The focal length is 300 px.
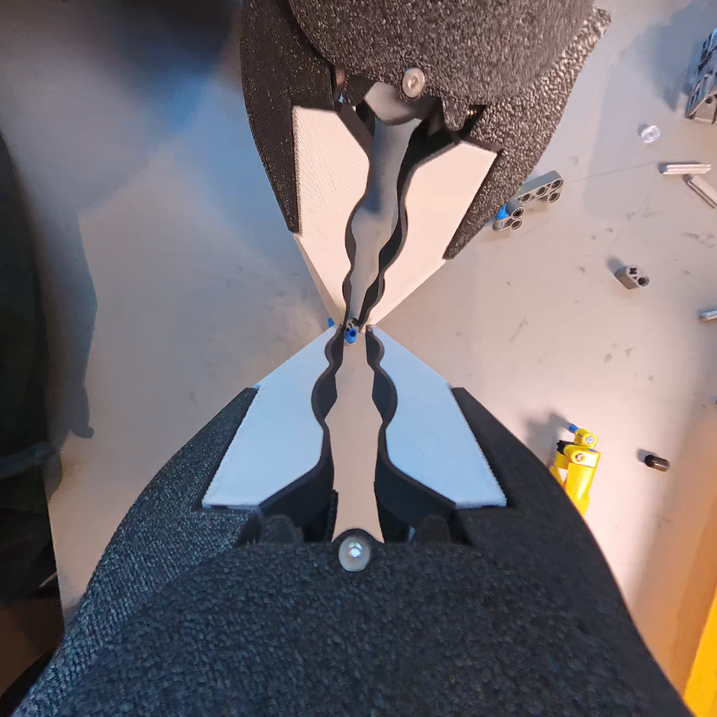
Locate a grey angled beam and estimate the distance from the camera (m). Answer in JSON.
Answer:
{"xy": [541, 185], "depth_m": 0.162}

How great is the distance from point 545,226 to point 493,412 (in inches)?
4.51

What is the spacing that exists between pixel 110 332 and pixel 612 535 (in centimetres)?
33.5

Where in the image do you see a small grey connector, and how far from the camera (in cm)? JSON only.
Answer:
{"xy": [631, 277], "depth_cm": 16.9}

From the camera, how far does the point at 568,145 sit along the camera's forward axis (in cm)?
17.6

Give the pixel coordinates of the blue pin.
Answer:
(350, 337)

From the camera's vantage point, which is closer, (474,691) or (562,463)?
(474,691)

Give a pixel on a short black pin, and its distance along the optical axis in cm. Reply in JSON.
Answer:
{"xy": [657, 462], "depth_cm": 17.3}

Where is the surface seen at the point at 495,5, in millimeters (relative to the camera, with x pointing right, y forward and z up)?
(31, 68, 80)

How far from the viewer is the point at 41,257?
0.19 m

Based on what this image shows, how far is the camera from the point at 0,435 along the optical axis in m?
0.16

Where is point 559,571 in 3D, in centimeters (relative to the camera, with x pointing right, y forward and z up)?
(3.5, 5.3, -3.7)

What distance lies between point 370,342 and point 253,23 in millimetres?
100

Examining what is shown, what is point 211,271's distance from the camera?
0.19 metres

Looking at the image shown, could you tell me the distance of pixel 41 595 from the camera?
0.21 metres

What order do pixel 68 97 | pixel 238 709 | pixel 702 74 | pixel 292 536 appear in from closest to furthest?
1. pixel 238 709
2. pixel 292 536
3. pixel 702 74
4. pixel 68 97

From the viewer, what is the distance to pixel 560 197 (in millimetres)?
177

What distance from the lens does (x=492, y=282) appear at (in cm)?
18.0

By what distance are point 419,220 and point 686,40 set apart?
216 millimetres

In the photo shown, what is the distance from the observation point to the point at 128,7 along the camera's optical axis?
0.18 m

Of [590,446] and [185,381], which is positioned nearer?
[590,446]
